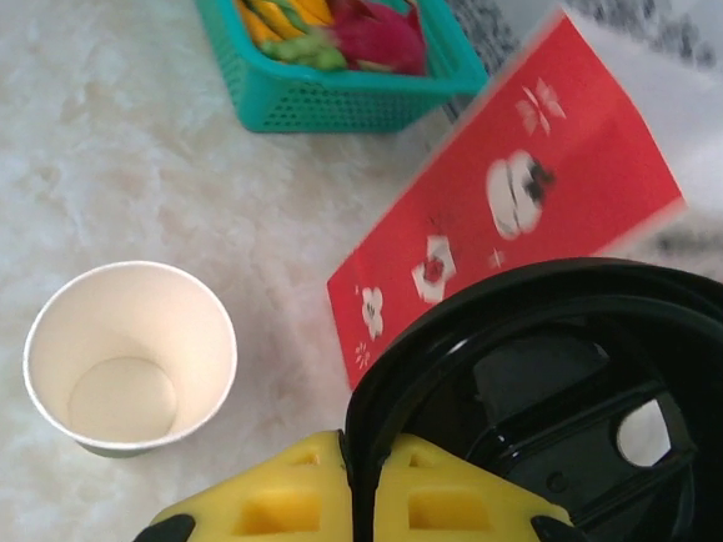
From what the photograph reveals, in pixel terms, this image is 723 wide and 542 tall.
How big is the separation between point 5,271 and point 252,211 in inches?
7.07

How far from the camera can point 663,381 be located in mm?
107

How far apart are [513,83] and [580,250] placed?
0.302ft

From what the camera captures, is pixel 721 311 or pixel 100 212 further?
pixel 100 212

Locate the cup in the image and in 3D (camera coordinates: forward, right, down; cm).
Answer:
(131, 354), at (31.4, -14.8, 5.3)

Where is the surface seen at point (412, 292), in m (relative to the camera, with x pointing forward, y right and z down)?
(0.314, 0.033, 0.014)

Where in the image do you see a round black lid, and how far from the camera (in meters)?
[562,410], 0.108 meters

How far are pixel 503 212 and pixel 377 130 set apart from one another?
303 mm

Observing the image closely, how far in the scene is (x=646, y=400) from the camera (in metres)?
0.108

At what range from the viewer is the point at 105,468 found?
284 mm

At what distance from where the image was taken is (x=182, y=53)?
464mm

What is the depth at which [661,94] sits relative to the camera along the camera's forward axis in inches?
10.86

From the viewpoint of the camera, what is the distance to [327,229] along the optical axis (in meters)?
0.446

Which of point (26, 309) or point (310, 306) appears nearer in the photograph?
point (26, 309)

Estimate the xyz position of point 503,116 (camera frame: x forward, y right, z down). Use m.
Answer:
(0.251, 0.073, -0.079)

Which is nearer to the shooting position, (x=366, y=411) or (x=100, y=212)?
(x=366, y=411)

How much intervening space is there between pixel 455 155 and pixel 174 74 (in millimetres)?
302

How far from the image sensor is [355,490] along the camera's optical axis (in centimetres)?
7.7

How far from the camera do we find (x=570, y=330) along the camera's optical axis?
0.106 meters
